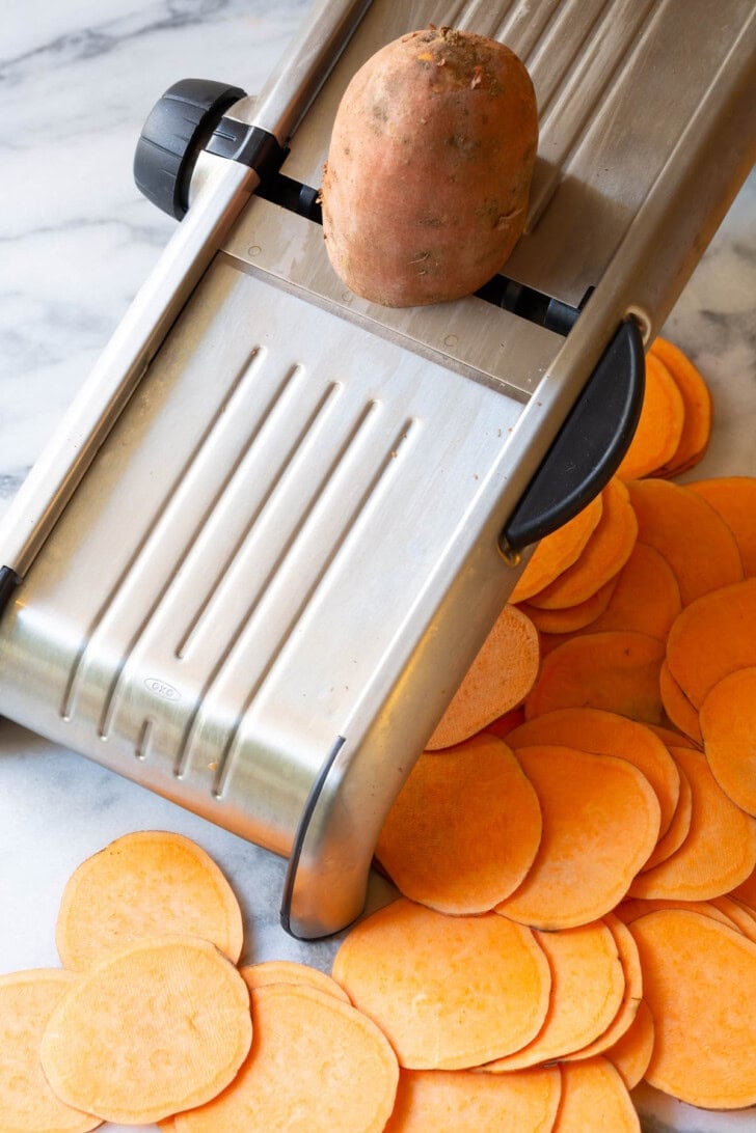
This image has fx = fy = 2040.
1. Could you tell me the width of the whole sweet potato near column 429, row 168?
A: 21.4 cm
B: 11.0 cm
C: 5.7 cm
C
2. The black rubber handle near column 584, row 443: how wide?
1.9 cm
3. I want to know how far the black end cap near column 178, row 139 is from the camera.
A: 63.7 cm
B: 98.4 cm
A
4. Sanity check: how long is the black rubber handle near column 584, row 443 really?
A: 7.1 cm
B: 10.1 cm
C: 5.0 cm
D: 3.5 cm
A
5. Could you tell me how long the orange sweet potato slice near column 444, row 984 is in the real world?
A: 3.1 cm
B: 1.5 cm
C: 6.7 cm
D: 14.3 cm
C
